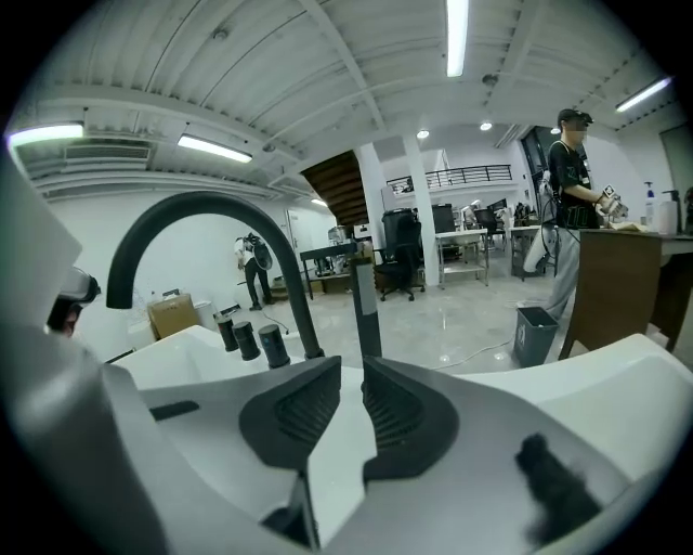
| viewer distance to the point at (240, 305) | 307 centimeters |
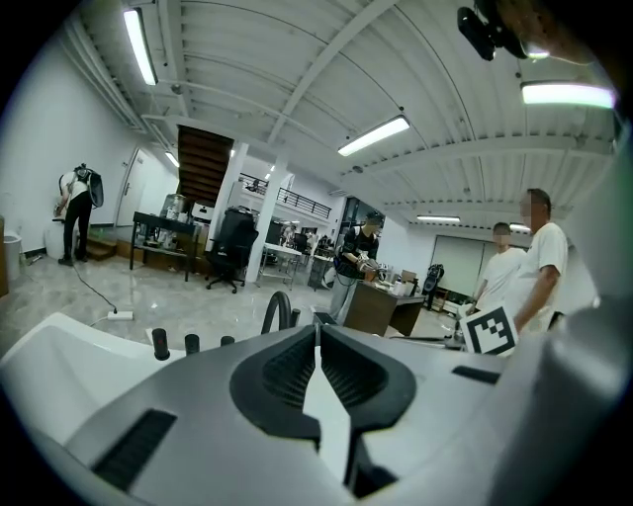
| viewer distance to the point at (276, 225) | 339 centimeters |
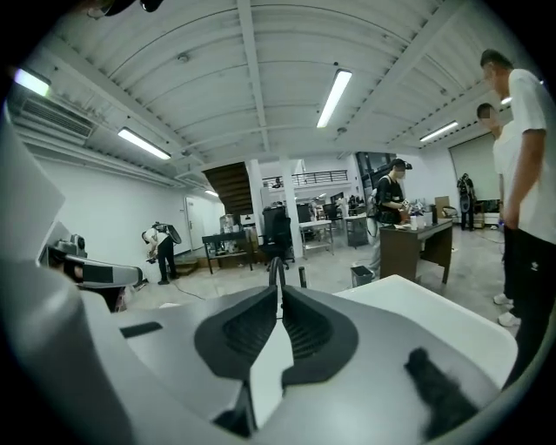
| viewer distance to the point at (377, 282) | 63 centimeters |
